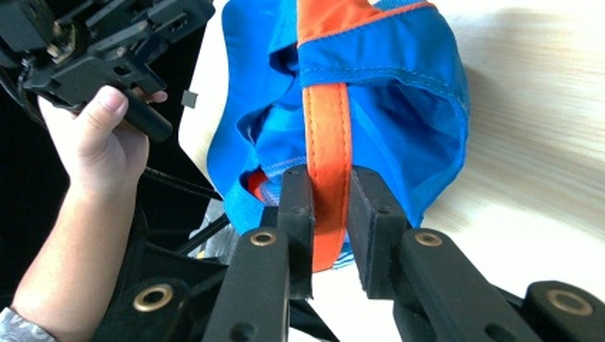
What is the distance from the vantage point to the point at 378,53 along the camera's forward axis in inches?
3.60

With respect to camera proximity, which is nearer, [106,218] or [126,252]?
[106,218]

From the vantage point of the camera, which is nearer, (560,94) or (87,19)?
(560,94)

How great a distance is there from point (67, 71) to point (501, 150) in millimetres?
249

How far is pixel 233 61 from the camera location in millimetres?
249

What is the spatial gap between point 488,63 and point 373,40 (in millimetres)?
85

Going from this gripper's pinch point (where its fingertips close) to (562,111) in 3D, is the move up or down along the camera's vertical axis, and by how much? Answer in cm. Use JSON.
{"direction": "up", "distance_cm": 3.0}

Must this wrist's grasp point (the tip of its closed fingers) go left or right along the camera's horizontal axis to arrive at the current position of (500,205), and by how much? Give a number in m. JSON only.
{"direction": "right", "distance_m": 0.078}

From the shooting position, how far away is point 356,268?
19.0 cm

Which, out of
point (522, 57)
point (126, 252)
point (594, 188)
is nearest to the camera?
point (594, 188)

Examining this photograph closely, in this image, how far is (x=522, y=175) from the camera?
13.0cm

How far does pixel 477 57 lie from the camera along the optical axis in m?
0.148

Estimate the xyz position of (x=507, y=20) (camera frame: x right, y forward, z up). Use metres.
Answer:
(0.094, 0.140, 0.069)

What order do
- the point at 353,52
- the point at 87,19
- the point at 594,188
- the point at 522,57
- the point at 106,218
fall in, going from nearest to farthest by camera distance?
the point at 353,52, the point at 594,188, the point at 522,57, the point at 87,19, the point at 106,218

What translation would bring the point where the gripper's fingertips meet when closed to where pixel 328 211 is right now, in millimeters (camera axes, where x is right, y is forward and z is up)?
(0, -13, -7)

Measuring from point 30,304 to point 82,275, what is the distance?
58 millimetres

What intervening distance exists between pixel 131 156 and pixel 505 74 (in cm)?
28.9

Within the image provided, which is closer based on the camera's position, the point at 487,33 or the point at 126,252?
the point at 487,33

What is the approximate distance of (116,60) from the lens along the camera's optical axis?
0.194m

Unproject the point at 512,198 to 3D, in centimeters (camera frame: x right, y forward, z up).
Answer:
(9.0, 13.2, -1.2)

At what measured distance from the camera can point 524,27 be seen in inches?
5.32

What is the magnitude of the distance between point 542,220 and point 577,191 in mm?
16

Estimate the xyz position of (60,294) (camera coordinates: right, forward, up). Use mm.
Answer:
(-237, 302, -122)

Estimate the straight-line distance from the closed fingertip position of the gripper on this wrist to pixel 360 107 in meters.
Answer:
0.033

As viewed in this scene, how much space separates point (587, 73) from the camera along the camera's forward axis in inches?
4.65

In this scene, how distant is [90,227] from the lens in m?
0.287

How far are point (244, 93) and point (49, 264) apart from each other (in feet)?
0.838
